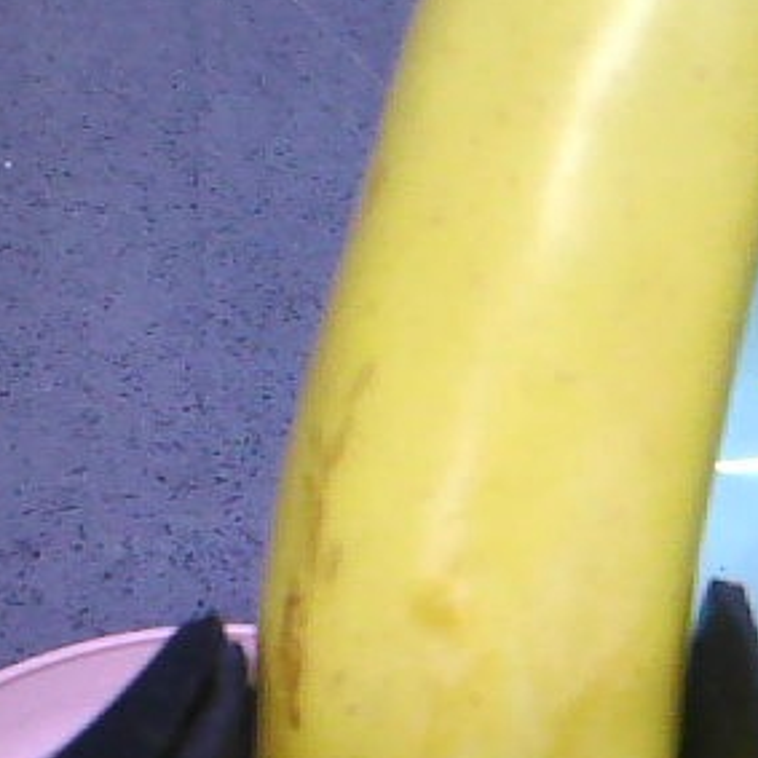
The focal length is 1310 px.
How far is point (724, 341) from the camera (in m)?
0.109
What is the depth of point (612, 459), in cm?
10.2
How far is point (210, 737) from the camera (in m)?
0.101
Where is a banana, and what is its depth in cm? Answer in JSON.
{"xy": [475, 617], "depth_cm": 9.8}
